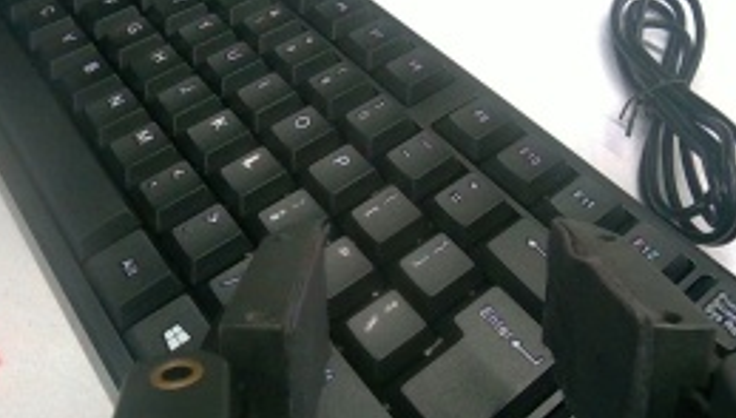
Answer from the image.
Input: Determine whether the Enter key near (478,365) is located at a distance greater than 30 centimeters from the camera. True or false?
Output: False
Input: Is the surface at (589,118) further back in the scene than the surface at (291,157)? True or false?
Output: True
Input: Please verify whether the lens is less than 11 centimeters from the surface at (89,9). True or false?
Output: False
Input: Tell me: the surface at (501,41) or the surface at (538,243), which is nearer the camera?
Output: The surface at (538,243).
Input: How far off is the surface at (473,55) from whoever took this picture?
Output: Depth: 22.5 centimeters.
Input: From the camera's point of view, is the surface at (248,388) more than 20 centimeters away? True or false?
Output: False
